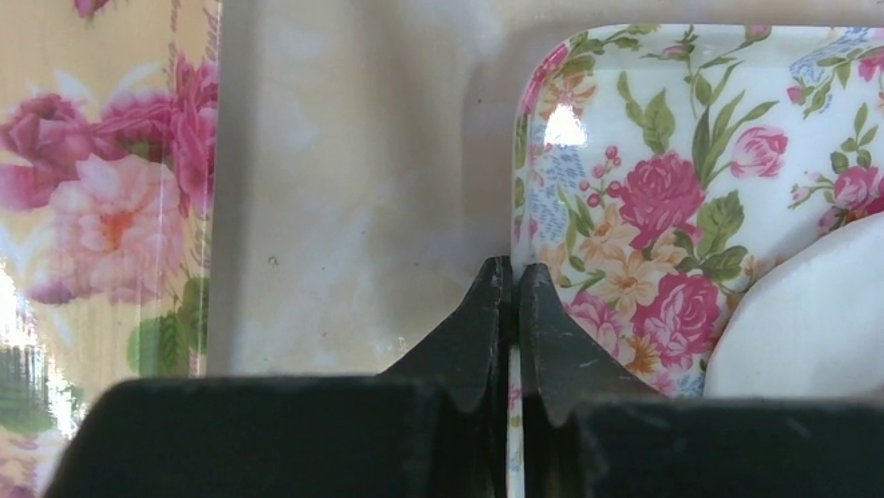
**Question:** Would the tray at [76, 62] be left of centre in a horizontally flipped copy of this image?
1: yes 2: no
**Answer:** 2: no

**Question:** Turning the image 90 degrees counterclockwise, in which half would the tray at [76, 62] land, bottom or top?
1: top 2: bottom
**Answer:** 2: bottom

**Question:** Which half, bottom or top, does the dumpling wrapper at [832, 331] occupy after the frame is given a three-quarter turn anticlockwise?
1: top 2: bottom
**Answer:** 2: bottom

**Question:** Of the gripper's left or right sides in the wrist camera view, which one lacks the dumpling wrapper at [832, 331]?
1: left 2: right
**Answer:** 1: left

